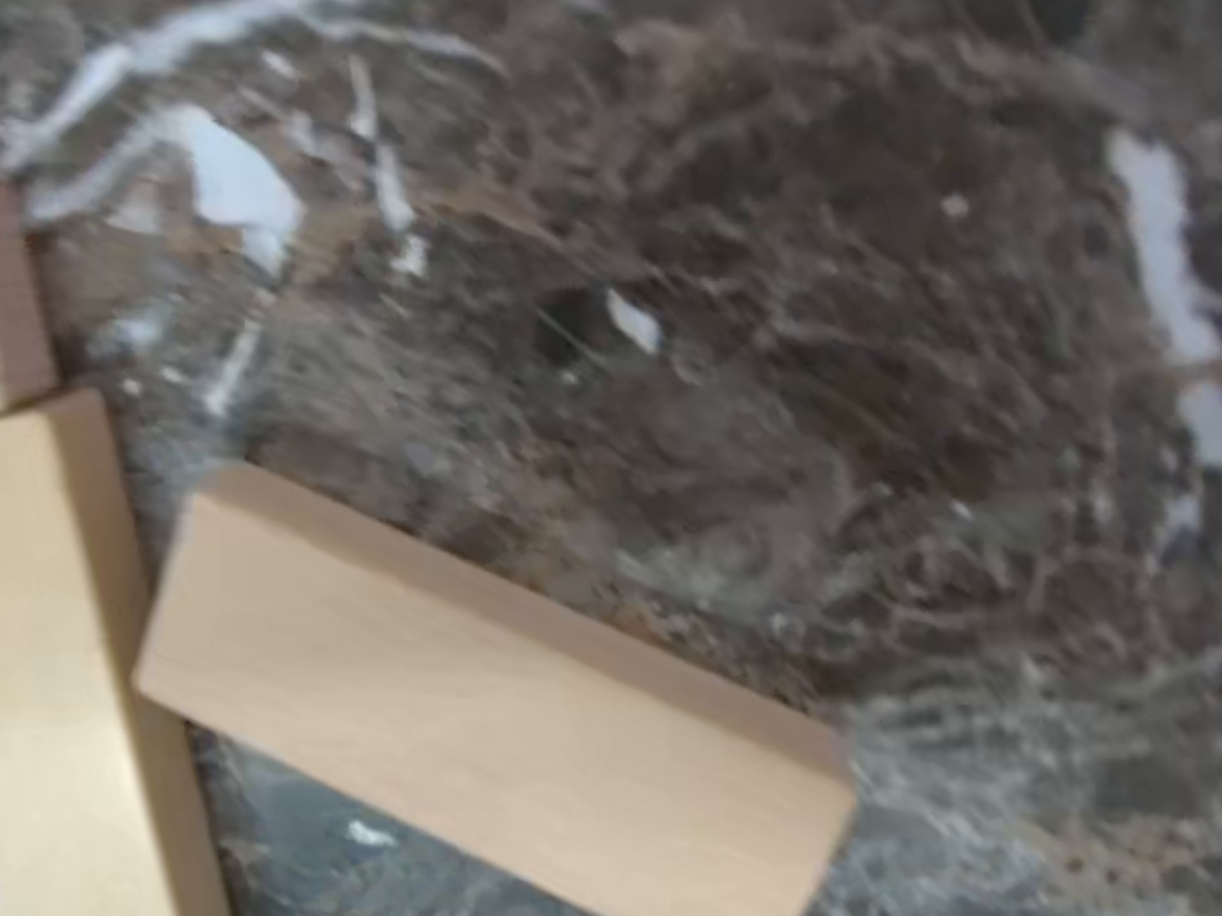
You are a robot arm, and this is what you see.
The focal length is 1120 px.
**Question:** What's the span of the laid block at (x=604, y=770) along its longest direction?
**Answer:** 8.9 cm

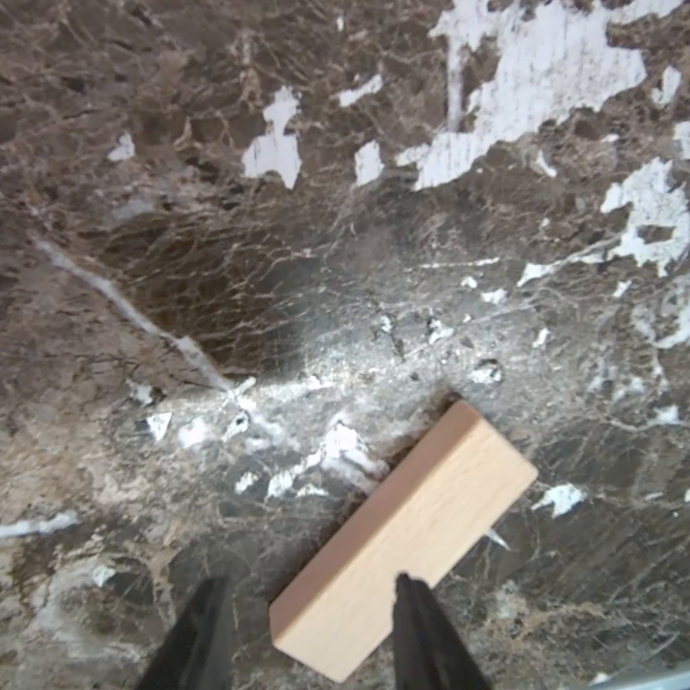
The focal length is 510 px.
**Question:** What's the span of the block at (x=464, y=474) along its longest direction?
**Answer:** 8.9 cm

